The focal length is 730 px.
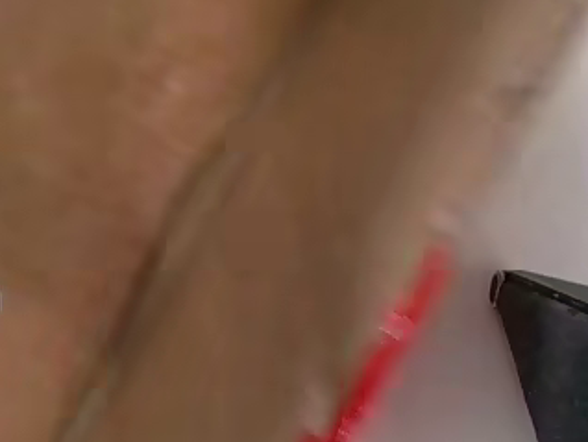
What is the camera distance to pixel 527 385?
0.094 m

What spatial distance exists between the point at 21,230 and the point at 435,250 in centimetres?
6.4

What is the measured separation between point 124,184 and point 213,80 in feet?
0.079

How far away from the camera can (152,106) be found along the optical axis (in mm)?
122

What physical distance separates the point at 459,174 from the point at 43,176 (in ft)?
0.205

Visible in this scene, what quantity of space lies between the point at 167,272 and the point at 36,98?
0.045m

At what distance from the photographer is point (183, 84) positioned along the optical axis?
0.125m

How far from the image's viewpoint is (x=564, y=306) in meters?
0.086

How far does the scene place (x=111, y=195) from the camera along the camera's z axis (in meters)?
0.124

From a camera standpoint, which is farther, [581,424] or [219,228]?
[219,228]

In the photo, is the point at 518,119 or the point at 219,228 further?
the point at 219,228

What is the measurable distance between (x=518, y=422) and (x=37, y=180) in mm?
77

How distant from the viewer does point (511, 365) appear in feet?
0.314

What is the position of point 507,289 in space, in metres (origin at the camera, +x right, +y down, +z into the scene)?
(0.027, 0.009, 0.096)

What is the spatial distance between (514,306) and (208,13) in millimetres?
67

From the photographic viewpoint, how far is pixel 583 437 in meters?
0.082

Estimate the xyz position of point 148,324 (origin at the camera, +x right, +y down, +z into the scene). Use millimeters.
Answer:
(-27, 19, 135)

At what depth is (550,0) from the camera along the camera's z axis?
0.311 feet

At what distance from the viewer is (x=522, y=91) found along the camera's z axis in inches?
3.66

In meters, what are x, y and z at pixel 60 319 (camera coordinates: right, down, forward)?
(-0.042, 0.018, 0.128)
